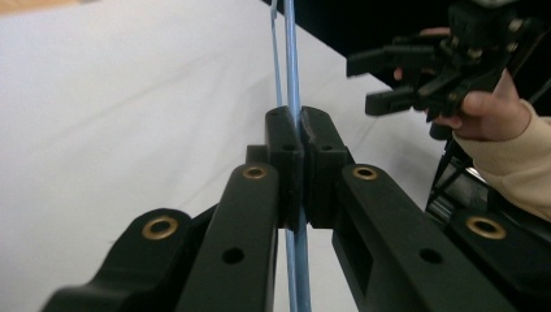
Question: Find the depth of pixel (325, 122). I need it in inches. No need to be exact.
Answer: 4 inches

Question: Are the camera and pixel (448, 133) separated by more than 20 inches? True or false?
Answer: false

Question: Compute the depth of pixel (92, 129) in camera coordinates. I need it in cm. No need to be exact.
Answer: 26 centimeters

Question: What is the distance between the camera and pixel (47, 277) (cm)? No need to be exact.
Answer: 19 centimeters

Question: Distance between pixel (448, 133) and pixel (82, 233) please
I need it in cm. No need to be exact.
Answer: 37 centimeters

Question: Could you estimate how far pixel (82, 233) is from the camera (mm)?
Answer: 209 millimeters

